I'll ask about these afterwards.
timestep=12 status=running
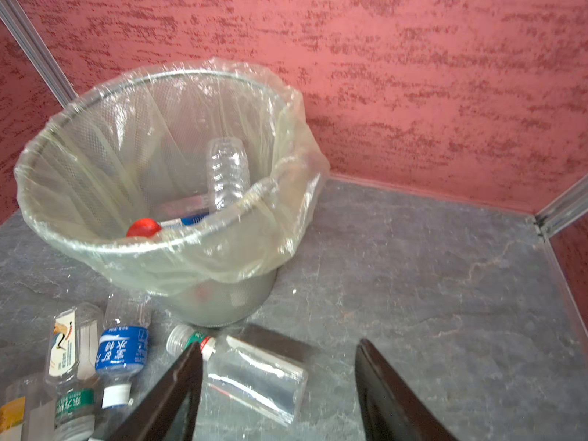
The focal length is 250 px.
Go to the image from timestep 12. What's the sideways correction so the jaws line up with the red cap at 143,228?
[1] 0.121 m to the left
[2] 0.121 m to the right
1

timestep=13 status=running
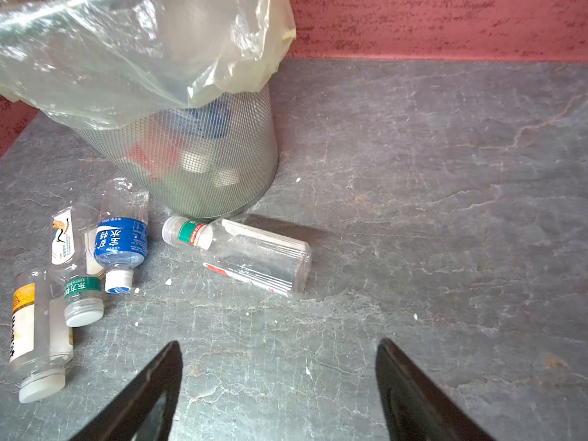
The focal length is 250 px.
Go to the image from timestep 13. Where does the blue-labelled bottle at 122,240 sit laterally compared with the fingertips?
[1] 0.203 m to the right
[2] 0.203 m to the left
2

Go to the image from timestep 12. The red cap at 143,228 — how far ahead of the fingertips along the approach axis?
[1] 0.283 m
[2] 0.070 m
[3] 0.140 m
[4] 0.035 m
3

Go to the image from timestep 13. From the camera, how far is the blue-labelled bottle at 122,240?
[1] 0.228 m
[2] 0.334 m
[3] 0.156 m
2

